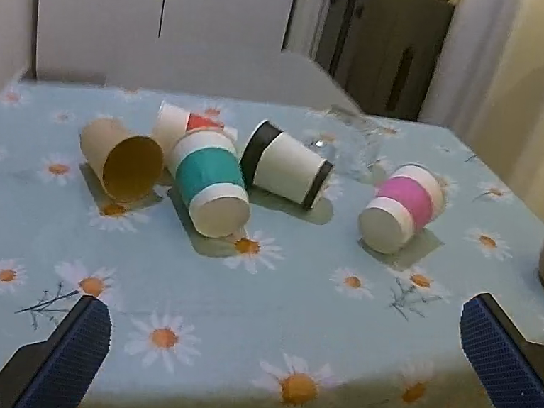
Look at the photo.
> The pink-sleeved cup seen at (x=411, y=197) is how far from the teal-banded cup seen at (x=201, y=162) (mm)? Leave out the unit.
214
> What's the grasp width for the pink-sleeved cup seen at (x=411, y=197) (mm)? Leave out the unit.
63
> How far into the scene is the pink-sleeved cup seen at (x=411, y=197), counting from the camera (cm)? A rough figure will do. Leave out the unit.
44
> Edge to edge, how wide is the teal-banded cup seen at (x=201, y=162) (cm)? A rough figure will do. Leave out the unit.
6
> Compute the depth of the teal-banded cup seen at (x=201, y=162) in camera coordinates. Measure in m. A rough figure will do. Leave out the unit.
0.41
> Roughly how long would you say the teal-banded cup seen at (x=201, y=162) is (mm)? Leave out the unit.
111
